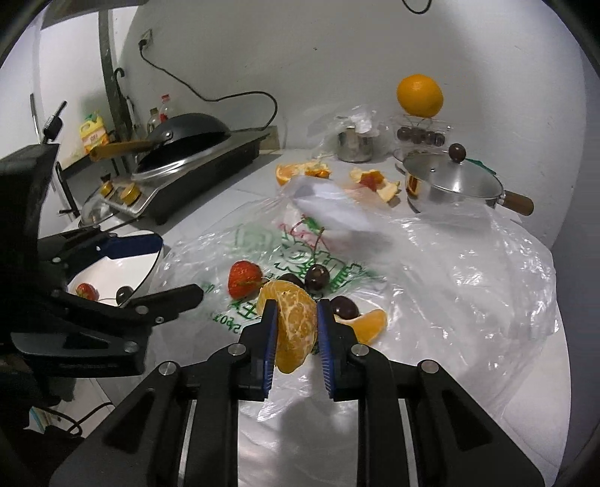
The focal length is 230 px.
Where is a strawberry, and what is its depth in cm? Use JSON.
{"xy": [244, 279], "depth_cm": 22.0}
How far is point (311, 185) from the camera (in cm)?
20.3
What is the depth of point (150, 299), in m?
0.114
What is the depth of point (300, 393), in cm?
15.2
